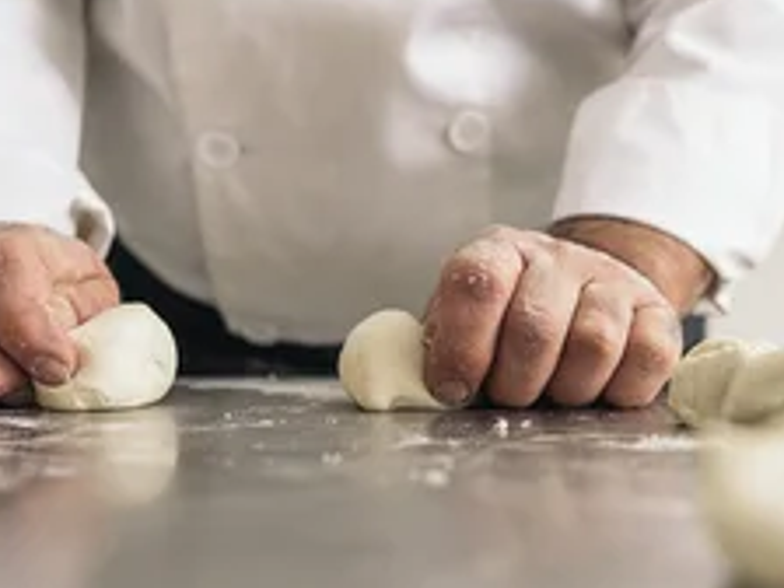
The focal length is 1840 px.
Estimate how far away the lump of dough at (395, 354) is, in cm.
69.3
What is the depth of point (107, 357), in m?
0.713
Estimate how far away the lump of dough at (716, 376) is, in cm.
62.3
